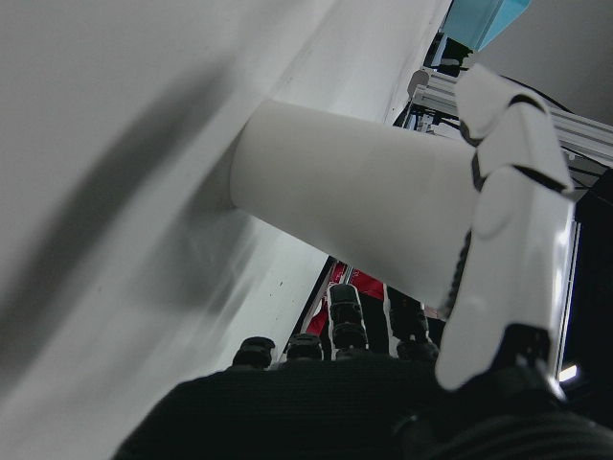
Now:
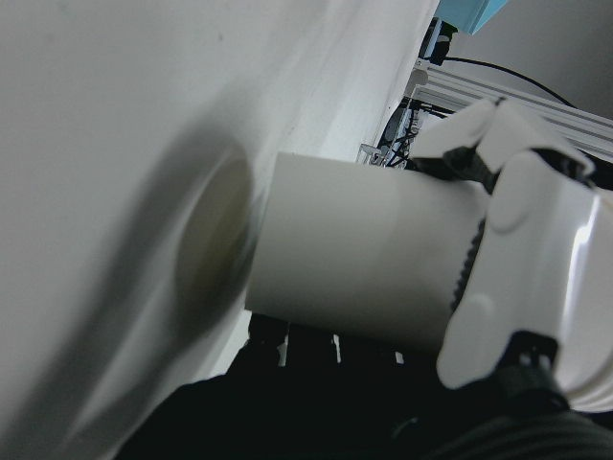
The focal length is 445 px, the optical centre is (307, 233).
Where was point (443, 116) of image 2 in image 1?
[447, 121]
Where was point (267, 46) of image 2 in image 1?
out of view
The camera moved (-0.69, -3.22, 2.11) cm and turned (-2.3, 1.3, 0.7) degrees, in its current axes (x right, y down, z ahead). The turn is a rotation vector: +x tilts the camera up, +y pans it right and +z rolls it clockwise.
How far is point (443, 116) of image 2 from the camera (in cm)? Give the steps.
Same point in image 1: (447, 121)
Lens distortion: small
Corrected for the turn = (447, 121) rotated by (2.3, -1.3, -0.7) degrees = (436, 101)
Disparity in y = 101 - 116 = -15 px
Pixels from centre = 101 - 233 = -132 px
Depth = (focal length × move down - pixels from centre × move ahead) / disparity = (445 × (-3.22) - (-132) × 2.11) / (-15) = (-1432.9 - (-278.52)) / (-15) = -1154.38 / (-15) = 77.0 cm
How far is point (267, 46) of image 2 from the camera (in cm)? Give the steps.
Same point in image 1: out of view, so can't triangulate
Estimated depth ≈ 13.1 cm
